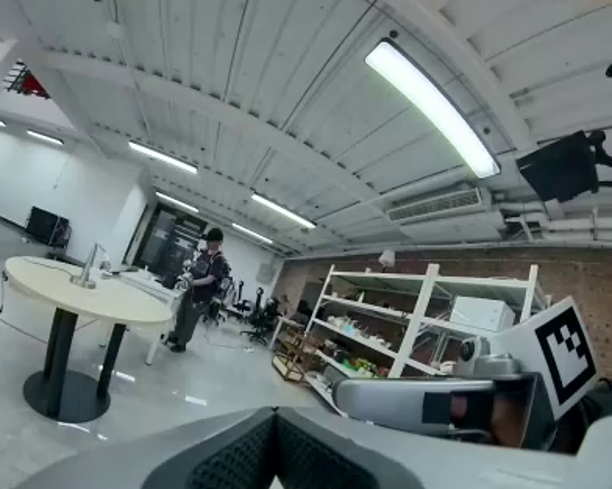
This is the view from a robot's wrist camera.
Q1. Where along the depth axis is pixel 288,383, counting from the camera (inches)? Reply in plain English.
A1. The z-distance from the camera to pixel 288,383 is 120.2 in.

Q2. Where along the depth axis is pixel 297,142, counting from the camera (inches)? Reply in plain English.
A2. The z-distance from the camera to pixel 297,142 is 112.4 in.

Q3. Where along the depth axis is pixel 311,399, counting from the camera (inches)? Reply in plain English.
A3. The z-distance from the camera to pixel 311,399 is 108.5 in.

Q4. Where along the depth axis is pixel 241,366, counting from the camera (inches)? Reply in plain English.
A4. The z-distance from the camera to pixel 241,366 is 116.7 in.

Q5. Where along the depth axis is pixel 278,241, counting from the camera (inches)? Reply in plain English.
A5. The z-distance from the camera to pixel 278,241 is 232.8 in.

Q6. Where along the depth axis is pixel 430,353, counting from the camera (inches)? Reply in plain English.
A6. The z-distance from the camera to pixel 430,353 is 92.1 in.

